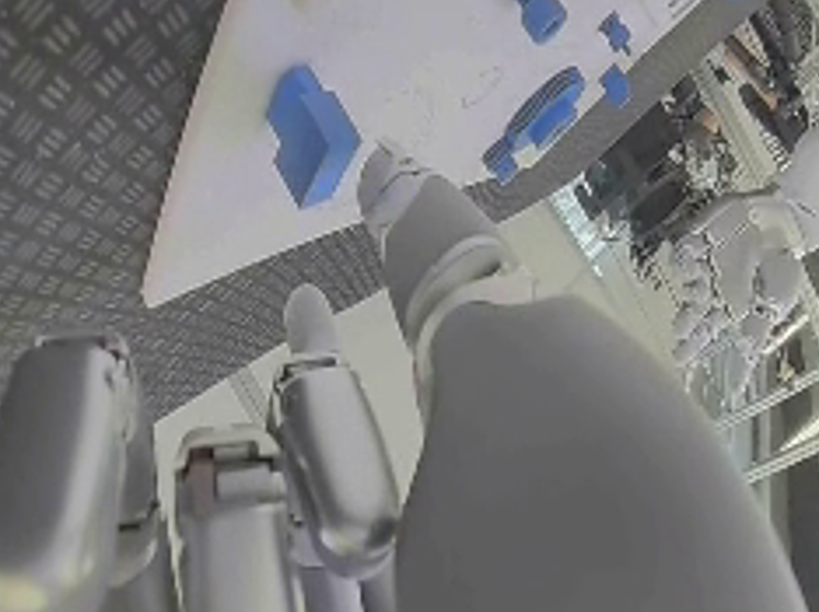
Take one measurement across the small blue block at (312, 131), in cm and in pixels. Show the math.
Real span ~ 1.9 cm
Edges: (279, 148), (345, 115)
Apparent span = sqrt((345 - 279)**2 + (148 - 115)**2) = 74 px
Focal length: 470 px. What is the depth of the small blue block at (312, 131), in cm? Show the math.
Depth = focal length * real span / apparent span = 470 * 1.9 / 74 = 12.1 cm
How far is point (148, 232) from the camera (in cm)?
13.1
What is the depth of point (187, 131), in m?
0.108
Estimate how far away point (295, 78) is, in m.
0.111
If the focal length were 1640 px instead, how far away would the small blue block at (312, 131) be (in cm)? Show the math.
Depth = focal length * real span / apparent span = 1640 * 1.9 / 74 = 42.1 cm
